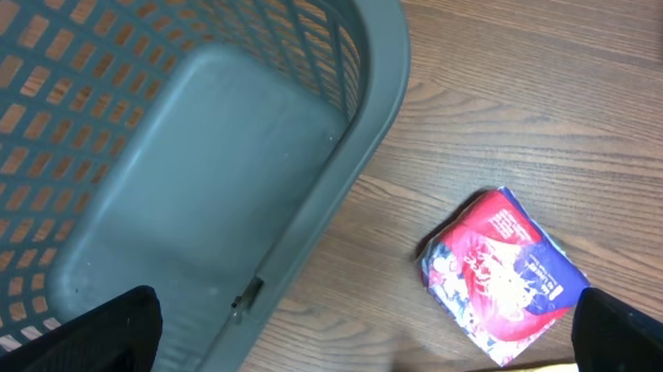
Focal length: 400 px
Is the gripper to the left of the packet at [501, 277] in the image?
yes
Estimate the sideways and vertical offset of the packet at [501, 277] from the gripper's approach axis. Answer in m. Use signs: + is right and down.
0.135, 0.186
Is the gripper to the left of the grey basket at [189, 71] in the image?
no
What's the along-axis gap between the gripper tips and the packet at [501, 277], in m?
0.223
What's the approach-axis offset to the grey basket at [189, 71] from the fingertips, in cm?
38.8
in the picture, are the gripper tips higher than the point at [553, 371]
yes
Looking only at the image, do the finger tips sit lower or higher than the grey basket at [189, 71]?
lower
